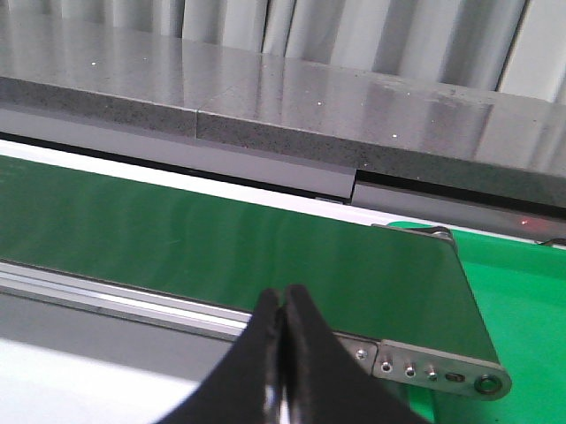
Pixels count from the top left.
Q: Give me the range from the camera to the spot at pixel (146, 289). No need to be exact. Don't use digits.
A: twenty-eight centimetres
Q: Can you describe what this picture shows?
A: A close view of a flat dark green panel framed with silver metal, lying in front of grey speckled slabs, with a brighter green area to the right.
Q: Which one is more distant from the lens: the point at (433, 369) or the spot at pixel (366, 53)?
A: the spot at pixel (366, 53)
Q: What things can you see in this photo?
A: A long dark green panel with metal edging, speckled grey slabs behind it, a bright green surface, and a blurry dark shape at the bottom edge.
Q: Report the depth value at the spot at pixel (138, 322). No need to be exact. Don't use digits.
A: thirty centimetres
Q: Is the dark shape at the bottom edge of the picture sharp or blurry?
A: Blurry and out of focus.
